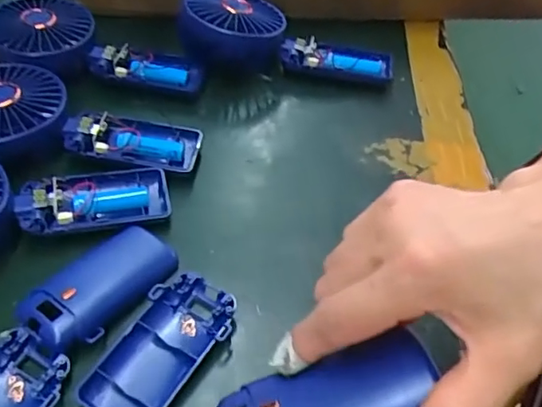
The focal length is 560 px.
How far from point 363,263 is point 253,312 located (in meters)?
0.125

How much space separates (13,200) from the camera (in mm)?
349

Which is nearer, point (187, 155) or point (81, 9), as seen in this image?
point (187, 155)

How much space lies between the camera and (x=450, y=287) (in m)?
0.195

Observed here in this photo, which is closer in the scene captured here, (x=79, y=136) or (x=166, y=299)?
(x=166, y=299)

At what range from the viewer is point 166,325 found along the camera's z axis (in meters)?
0.319

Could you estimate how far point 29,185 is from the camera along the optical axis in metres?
0.363

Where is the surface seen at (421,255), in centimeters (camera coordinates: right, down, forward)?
(5.3, 1.8, 19.8)

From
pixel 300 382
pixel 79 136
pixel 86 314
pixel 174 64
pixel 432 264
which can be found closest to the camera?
pixel 432 264

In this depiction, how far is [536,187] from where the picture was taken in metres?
0.231

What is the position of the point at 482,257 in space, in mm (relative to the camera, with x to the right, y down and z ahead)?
(74, 19, 197)

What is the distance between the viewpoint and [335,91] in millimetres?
471

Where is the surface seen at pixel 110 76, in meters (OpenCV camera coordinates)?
(-0.133, -0.105, 0.456)

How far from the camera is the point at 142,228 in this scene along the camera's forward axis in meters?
0.354

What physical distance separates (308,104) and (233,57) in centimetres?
7.6

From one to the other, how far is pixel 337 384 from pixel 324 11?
0.407m

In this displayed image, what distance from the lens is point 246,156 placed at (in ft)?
1.373

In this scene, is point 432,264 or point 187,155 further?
point 187,155

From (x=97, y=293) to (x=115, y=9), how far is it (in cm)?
34.0

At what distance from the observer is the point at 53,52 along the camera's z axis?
437mm

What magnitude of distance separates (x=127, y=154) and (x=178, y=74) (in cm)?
10.4

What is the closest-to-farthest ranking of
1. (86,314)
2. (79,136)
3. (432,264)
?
(432,264) < (86,314) < (79,136)

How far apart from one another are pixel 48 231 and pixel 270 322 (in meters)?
0.151
